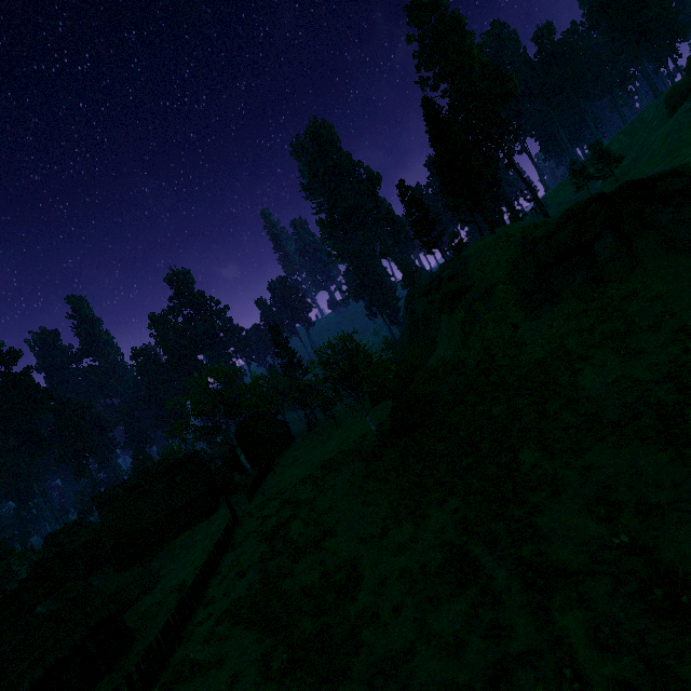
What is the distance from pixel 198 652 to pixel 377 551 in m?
10.0

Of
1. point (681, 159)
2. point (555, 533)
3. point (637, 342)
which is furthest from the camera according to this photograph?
point (681, 159)

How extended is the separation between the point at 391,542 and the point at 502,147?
6185 cm

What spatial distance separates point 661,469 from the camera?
12.5m

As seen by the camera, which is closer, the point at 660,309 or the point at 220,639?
the point at 220,639

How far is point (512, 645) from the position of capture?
10.1 metres

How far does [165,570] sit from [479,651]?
1482 inches

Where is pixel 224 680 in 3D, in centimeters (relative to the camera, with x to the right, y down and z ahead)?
(-508, 1403, 1446)

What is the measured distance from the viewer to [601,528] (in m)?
11.8

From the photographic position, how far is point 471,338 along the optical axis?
34.2m

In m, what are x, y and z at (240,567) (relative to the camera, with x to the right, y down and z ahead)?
(-7.39, 15.57, 24.25)

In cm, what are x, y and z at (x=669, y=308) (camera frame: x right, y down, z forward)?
(1755, -201, 1869)

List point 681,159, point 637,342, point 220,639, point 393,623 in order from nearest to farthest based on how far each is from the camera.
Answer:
point 393,623
point 220,639
point 637,342
point 681,159

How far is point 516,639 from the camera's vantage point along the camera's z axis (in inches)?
402

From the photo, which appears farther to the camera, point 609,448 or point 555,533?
point 609,448

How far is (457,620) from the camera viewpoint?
1205 cm

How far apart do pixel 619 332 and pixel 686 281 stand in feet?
13.6

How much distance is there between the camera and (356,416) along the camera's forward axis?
51.2 metres

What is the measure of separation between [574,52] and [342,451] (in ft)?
329

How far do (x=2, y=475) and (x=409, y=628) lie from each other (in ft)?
346

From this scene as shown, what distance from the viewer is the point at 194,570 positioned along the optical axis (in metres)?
30.7

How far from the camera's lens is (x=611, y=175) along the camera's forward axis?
58.2 metres

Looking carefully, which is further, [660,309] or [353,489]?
[353,489]
